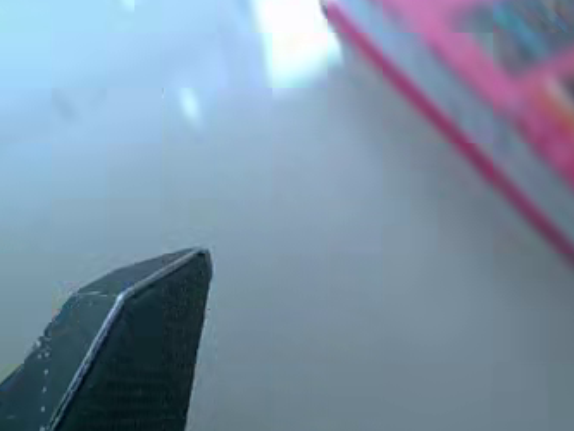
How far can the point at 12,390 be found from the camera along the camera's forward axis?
6.8cm

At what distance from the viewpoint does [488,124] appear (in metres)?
0.20

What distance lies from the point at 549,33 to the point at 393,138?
0.06 metres

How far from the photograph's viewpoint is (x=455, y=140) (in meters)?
0.22

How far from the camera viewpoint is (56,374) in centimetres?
6.7

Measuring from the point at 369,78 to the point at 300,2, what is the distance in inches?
1.95

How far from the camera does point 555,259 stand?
187mm

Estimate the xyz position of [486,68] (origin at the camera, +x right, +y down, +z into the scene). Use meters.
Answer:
(0.060, -0.044, 0.198)

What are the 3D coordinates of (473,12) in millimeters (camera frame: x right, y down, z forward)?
(60, -65, 214)

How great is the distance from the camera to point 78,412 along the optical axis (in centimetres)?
6.5

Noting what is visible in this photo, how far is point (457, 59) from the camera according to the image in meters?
0.20

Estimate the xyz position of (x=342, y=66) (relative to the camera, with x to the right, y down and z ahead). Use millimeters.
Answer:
(21, -55, 252)

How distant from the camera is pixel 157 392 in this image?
8.0 cm

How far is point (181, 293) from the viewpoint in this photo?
91 millimetres
